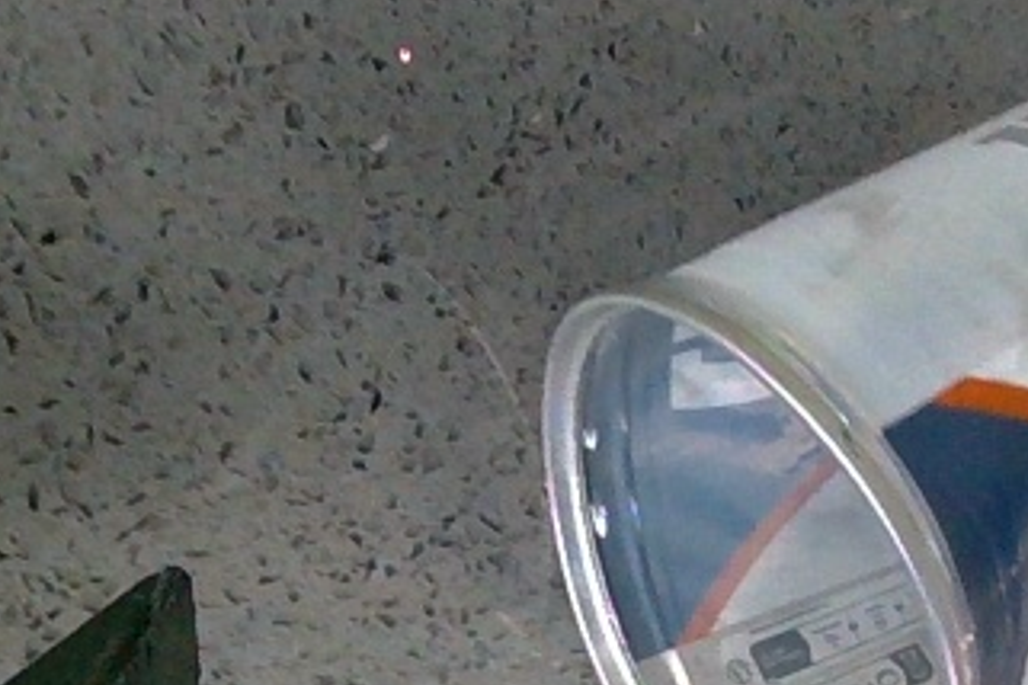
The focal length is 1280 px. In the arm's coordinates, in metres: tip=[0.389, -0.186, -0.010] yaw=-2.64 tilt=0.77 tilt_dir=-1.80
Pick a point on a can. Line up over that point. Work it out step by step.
Can: at (936, 436)
Spot straight below the gripper: (318, 524)
Gap right in the picture: about 0.036 m
Gap up in the picture: about 0.014 m
Picture right, in the arm's axes = (cos(yaw), sin(yaw)) = (cos(-2.64), sin(-2.64)) = (-0.877, -0.481)
Picture up, in the arm's axes = (-sin(yaw), cos(yaw)) = (0.481, -0.877)
Move = gap right * picture right + gap up * picture up = 0.036 * (-0.877, -0.481) + 0.014 * (0.481, -0.877) = (-0.025, -0.030) m
New position = tip + move = (0.389, -0.186) + (-0.025, -0.030) = (0.364, -0.216) m
Length of the move = sqrt((-0.025)^2 + (-0.030)^2) = 0.039 m
Lined up before moving (within 0.02 m)? 0.039 >= 0.02, so no
